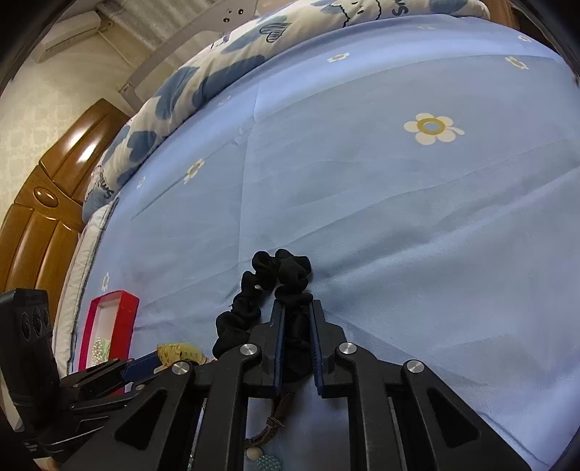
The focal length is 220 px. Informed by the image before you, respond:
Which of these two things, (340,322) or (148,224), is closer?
(340,322)

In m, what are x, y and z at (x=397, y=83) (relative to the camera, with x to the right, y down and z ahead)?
(0.121, -0.196, 0.189)

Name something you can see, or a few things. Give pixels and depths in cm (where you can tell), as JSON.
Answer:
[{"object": "black scrunchie", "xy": [270, 286], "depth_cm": 14.0}, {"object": "wooden headboard", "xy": [47, 203]}, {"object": "blue-patterned quilt", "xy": [276, 40]}]

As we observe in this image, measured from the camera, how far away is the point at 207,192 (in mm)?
254

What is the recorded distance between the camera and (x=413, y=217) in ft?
0.391

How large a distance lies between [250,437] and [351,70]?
0.432 meters

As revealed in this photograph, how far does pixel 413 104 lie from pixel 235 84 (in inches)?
22.78

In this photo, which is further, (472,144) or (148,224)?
(148,224)

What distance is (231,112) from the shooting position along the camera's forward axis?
1.252ft

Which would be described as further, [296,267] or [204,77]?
[204,77]

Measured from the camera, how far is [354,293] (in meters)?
0.117

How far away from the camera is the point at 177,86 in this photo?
529 millimetres

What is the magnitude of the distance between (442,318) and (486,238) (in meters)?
0.053

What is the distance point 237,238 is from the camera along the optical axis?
0.184 m

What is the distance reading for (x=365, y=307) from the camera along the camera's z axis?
0.110m

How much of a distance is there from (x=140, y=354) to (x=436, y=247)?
29.1 cm

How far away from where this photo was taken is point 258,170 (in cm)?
21.8

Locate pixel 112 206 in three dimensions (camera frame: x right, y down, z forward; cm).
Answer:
(-68.5, -15.9, 61.8)
